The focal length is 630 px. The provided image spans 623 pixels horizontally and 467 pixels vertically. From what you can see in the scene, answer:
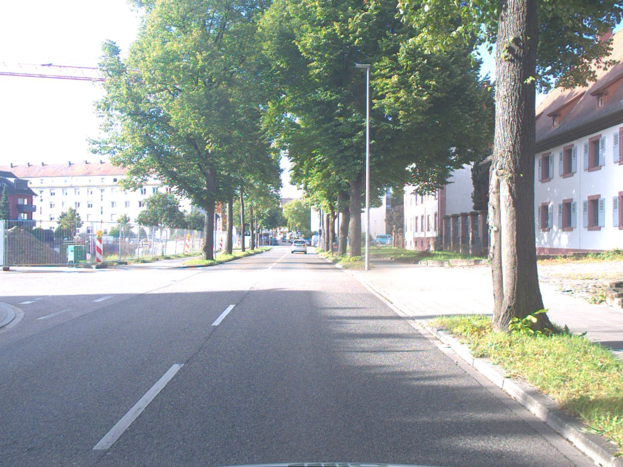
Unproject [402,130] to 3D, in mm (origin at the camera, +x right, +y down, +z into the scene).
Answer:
(4487, -4839, 30938)

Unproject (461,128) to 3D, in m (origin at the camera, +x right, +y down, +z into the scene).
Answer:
(6.80, -4.53, 28.45)

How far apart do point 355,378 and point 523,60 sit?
4375mm

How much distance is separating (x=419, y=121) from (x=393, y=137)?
1.84 meters

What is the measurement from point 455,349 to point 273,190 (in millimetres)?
67673

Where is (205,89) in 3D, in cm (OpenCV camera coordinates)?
(-518, -670, 3058)

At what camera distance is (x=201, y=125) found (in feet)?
97.5

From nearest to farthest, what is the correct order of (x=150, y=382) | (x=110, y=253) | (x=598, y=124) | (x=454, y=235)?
(x=150, y=382) → (x=110, y=253) → (x=598, y=124) → (x=454, y=235)

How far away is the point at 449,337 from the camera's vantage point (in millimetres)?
8817

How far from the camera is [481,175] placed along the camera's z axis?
52.9 metres

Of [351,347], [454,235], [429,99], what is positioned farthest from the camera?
[454,235]

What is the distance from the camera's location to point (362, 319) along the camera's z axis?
1098 cm

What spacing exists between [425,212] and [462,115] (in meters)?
47.9

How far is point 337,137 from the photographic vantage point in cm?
3225

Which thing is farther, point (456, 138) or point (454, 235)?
point (454, 235)

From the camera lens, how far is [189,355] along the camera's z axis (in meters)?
7.79

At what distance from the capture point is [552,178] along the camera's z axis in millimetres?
38314

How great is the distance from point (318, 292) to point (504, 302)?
26.7 feet

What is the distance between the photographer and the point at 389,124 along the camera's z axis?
29.8 metres

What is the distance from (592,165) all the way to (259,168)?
25967 millimetres

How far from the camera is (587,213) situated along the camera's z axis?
110 feet

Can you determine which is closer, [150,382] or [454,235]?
[150,382]

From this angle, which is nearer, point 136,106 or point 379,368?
point 379,368
